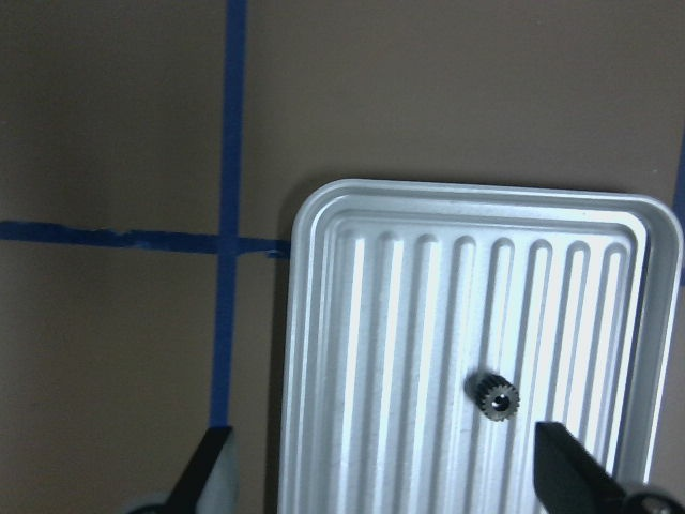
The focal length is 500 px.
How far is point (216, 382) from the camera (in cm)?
26.6
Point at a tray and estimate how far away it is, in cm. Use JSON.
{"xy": [429, 286], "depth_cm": 26.3}
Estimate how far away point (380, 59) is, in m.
0.249
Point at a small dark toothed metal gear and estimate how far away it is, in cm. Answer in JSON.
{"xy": [498, 398], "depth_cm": 26.4}
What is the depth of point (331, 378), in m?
0.267
